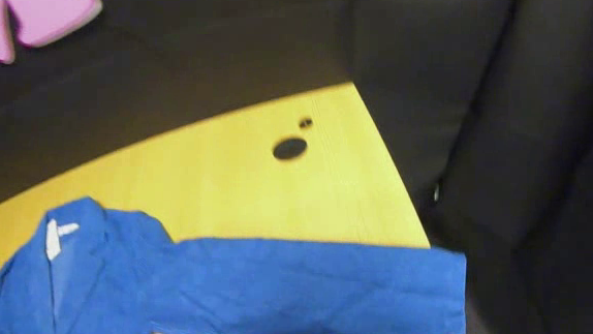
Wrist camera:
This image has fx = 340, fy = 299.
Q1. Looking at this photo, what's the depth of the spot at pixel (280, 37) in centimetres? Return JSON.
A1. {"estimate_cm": 45.8}

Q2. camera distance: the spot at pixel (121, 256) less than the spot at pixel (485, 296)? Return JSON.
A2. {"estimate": true}

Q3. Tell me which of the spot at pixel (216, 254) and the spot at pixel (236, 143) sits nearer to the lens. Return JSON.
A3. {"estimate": "spot at pixel (216, 254)"}

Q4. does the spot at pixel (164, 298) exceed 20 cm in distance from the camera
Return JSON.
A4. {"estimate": true}

